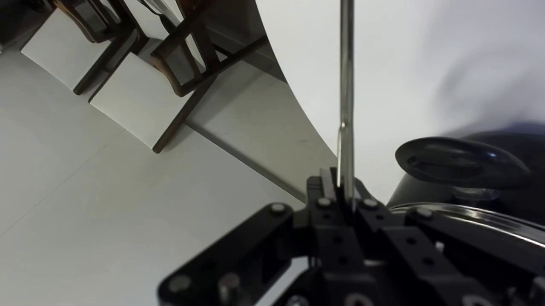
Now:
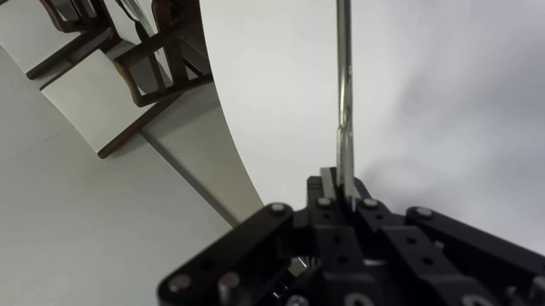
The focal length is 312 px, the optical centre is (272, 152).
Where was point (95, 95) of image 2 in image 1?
[137, 96]
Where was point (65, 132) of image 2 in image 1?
[120, 136]
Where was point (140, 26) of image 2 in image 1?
[165, 19]
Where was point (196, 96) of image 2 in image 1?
[229, 76]
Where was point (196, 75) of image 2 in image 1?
[225, 56]
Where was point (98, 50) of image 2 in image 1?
[130, 53]
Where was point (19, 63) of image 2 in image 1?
[65, 82]
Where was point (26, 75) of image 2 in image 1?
[73, 91]
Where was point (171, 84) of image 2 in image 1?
[205, 69]
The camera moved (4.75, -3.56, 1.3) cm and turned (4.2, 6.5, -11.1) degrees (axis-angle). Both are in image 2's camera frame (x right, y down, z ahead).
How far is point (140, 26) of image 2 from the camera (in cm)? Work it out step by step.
Same point in image 1: (165, 19)
Lens distortion: small
With the camera's turn undone = (165, 19) rotated by (-4.2, -6.5, 11.1) degrees = (154, 19)
Disparity in x = 154 - 140 = 14 px
Pixels from centre = 154 - 272 = -118 px
Depth = (focal length * move right - pixels from centre * move ahead) / disparity = (312 * 4.75 - (-118) * 1.3) / 14 = (1482 - (-153.4)) / 14 = 1635.4 / 14 = 116.8 cm
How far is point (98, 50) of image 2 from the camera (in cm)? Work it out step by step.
Same point in image 1: (130, 53)
Lens distortion: small
With the camera's turn undone = (130, 53) rotated by (-4.2, -6.5, 11.1) degrees = (110, 43)
Disparity in x = 110 - 98 = 12 px
Pixels from centre = 110 - 272 = -162 px
Depth = (focal length * move right - pixels from centre * move ahead) / disparity = (312 * 4.75 - (-162) * 1.3) / 12 = (1482 - (-210.6)) / 12 = 1692.6 / 12 = 141.0 cm
